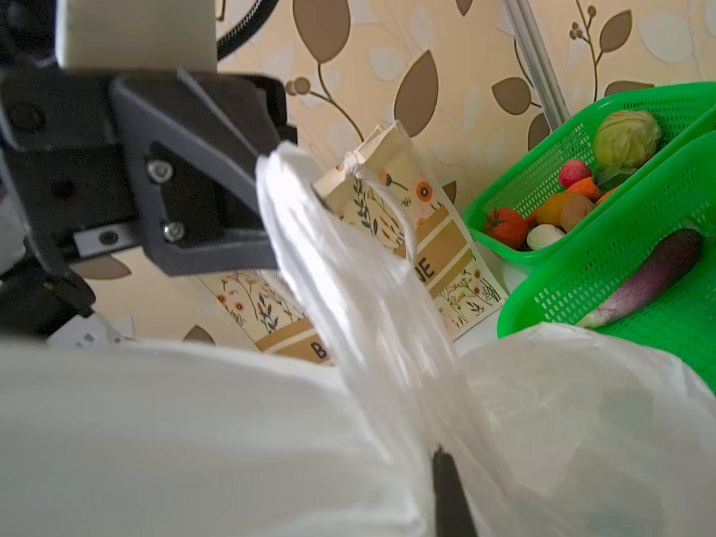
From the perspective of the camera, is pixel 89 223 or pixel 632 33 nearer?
pixel 89 223

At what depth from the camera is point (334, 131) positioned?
70.1 cm

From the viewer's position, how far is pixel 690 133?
375 mm

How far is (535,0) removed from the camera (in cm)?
63.5

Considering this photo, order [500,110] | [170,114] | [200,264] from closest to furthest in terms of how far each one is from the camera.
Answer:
1. [170,114]
2. [200,264]
3. [500,110]

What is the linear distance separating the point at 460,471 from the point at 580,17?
0.747 metres

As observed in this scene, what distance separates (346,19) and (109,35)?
1.996 feet

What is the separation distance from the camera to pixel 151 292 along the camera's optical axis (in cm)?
74.4

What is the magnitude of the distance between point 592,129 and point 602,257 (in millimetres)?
355

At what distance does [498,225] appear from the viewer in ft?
1.876

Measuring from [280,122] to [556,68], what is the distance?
73.5 centimetres

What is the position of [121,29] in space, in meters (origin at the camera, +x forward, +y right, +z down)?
(0.147, -0.080, -0.078)

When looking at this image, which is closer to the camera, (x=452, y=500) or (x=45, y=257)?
(x=452, y=500)

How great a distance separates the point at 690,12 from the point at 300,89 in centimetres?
59.3

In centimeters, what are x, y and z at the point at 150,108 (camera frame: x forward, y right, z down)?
(12.8, -6.2, -4.6)

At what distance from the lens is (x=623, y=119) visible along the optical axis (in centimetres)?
50.7

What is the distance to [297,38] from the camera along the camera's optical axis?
0.651 m

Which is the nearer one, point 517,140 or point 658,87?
point 658,87

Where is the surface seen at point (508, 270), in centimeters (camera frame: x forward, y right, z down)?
(58.1, 25.7, 0.4)

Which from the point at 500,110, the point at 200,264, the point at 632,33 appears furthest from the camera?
the point at 500,110

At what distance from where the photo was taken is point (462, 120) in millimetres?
730

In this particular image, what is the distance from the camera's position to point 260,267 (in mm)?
134

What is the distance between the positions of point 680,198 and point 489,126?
43.8cm
